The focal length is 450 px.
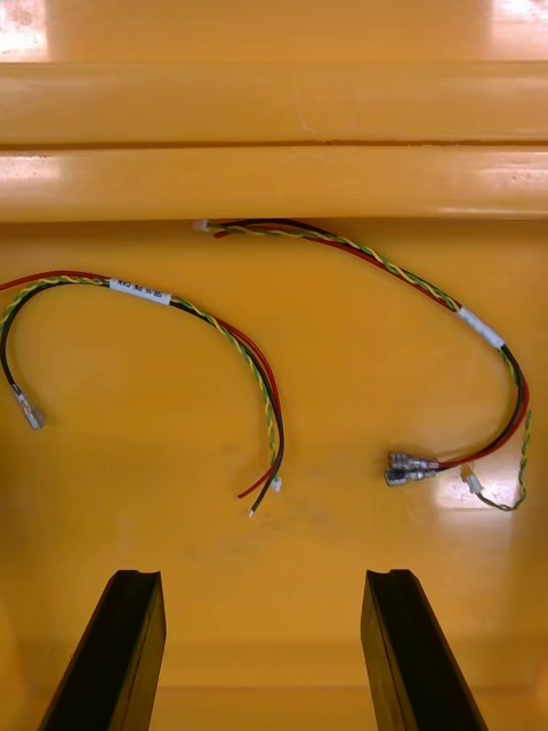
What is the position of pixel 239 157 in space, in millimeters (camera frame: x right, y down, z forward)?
(-6, -46, 99)

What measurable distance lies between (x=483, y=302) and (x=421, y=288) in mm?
26

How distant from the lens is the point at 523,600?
0.779 ft

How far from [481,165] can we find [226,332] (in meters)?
0.10

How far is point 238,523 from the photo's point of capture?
217 mm

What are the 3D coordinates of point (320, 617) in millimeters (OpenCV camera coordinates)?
(30, 136, 241)

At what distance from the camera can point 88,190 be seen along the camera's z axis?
10.1 centimetres

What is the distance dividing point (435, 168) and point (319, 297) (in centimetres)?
8.0

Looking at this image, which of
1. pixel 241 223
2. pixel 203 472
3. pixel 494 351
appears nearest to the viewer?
pixel 241 223

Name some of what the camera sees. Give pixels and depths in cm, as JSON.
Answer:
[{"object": "white sleeve", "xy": [139, 292], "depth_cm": 17.3}]

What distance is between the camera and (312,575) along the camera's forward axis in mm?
229

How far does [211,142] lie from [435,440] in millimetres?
158

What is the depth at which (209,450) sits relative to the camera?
0.20m

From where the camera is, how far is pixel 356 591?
0.767 feet

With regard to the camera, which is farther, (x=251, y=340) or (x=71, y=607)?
(x=71, y=607)

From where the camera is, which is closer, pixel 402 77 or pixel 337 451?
pixel 402 77

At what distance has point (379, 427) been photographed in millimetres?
197

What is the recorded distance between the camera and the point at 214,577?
230mm
